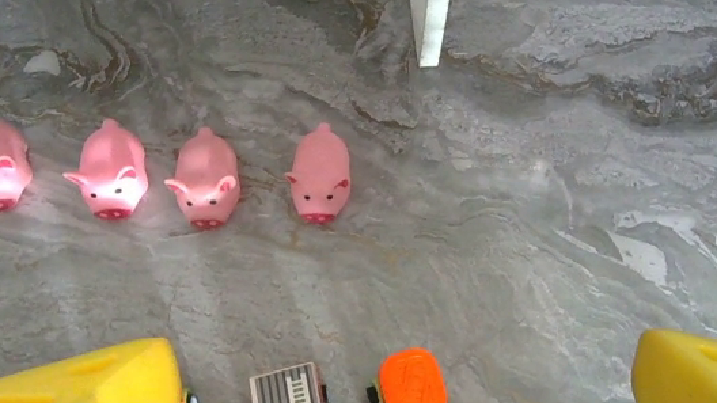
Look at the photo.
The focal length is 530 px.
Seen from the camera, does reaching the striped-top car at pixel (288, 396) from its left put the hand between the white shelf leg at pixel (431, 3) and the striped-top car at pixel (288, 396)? no
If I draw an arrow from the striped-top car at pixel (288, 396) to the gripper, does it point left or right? right
